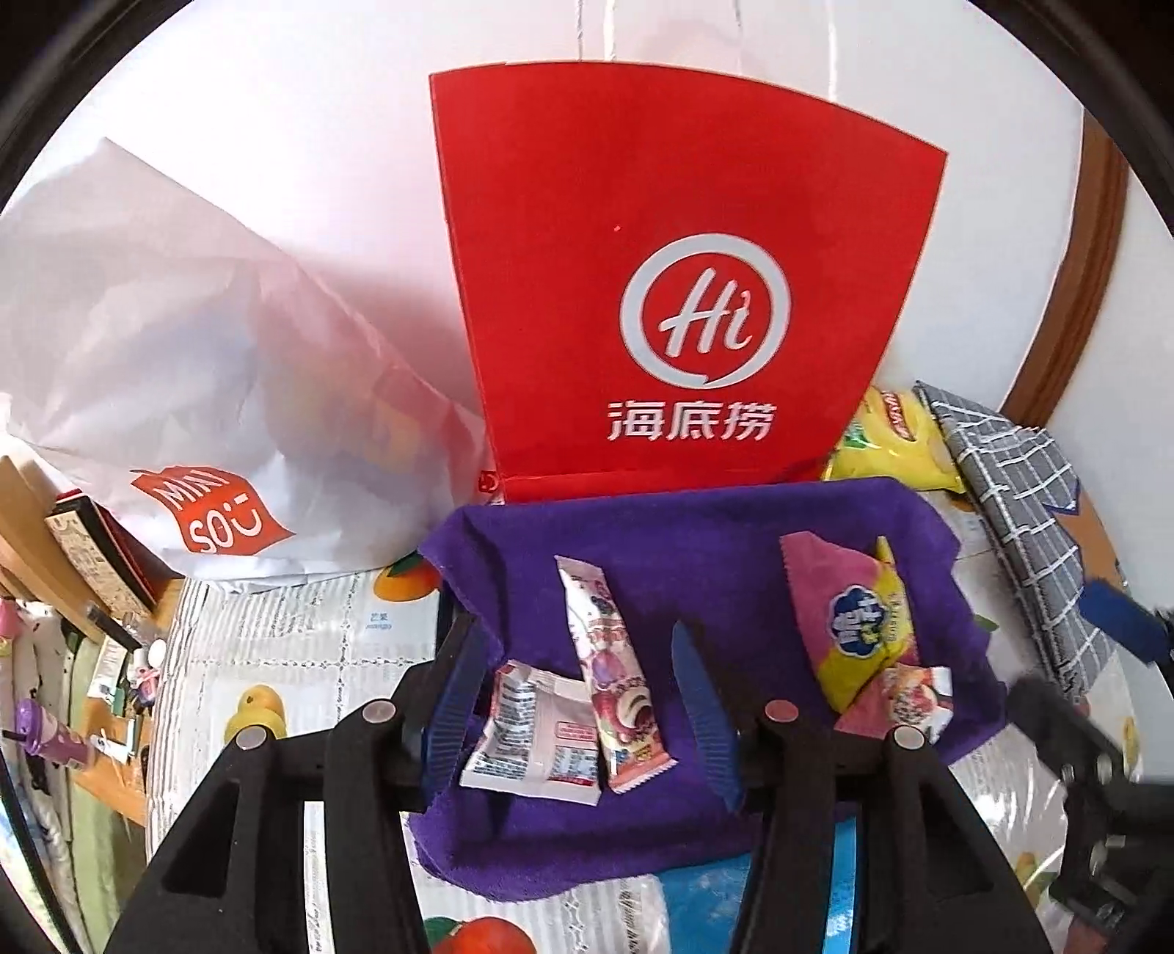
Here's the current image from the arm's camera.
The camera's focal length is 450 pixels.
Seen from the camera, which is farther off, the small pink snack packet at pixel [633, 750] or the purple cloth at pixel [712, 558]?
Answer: The purple cloth.
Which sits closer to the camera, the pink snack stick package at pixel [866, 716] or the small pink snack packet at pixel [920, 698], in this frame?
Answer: The small pink snack packet.
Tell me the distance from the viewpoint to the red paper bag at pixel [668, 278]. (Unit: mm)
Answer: 175 millimetres.
